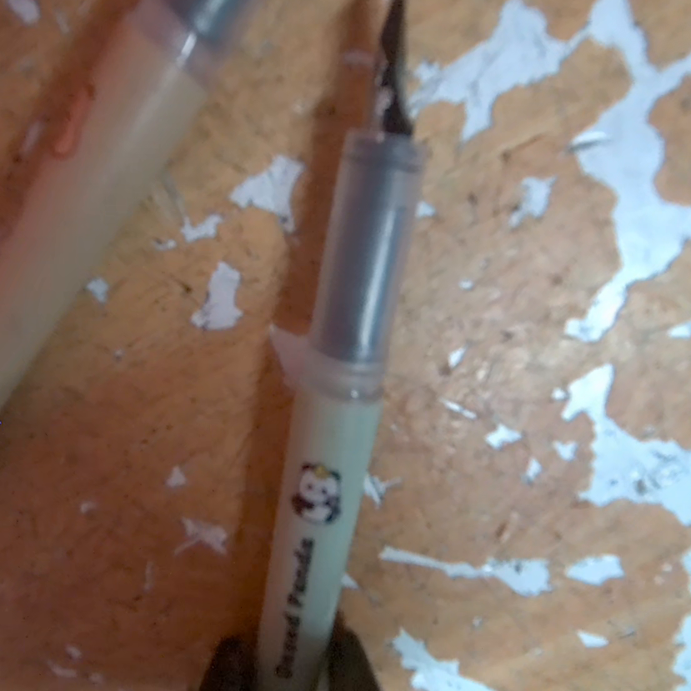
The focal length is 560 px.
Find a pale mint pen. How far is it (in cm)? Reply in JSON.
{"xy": [340, 376], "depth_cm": 7.2}
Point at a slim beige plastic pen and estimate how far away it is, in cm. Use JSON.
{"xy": [207, 12], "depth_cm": 6.1}
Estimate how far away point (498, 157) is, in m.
0.07
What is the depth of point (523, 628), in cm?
9.8
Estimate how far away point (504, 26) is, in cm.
7.1
